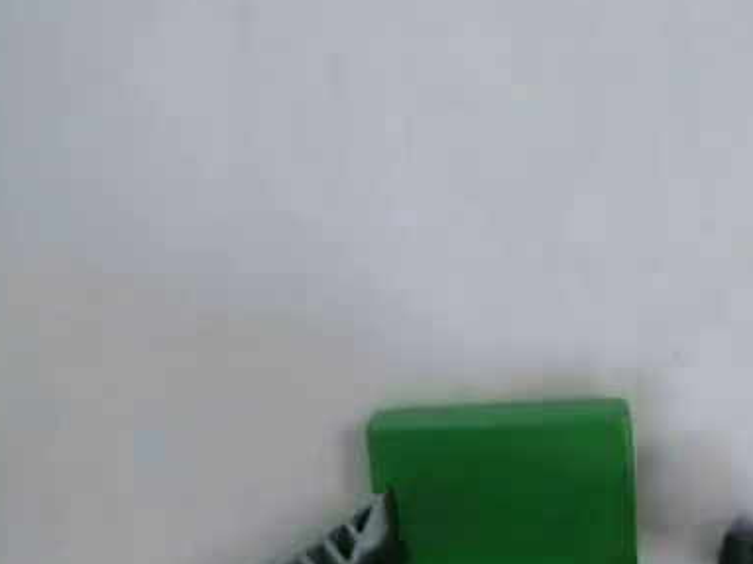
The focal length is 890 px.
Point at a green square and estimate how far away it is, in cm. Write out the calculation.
Pixel: (516, 494)
Edge pixels: (401, 535), (633, 526)
Apparent span = sqrt((633 - 401)^2 + (535 - 526)^2) = 232 px
Physical span: about 3.1 cm
Distance = focal length * physical span / apparent span = 890 * 3.1 / 232 = 11.9 cm
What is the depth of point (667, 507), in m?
0.125
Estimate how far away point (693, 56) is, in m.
0.113
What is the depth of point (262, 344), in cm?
12.3
